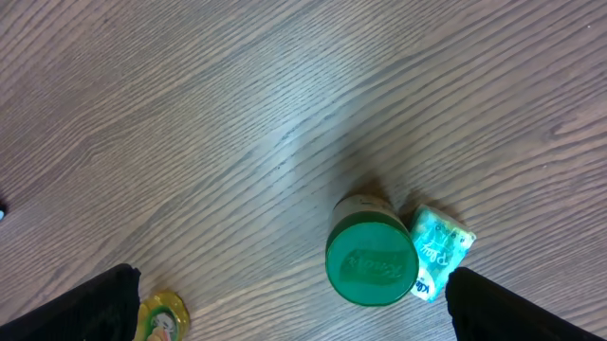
measured depth of the spot at (x=541, y=244): 27.9 cm
the spot at (x=318, y=307) camera range: 31.7 cm
the spot at (x=517, y=127) range from camera: 26.6 cm
distance the spot at (x=110, y=71) to the spot at (x=541, y=244): 44.3 cm
the spot at (x=430, y=279) depth value: 26.9 cm
